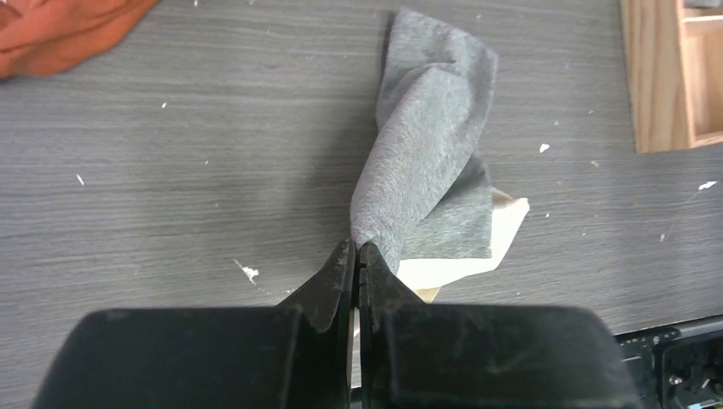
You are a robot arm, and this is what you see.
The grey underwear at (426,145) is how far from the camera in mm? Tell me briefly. Somewhere near 225 millimeters.
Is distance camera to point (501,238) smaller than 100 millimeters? No
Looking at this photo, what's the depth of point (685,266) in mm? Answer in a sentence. It's 403 millimeters away.
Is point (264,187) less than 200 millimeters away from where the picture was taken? No
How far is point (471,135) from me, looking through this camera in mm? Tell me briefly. Roughly 253 millimeters.
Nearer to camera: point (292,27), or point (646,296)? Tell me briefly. Point (292,27), it seems.
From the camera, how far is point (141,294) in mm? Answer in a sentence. The camera is 243 millimeters from point (141,294).
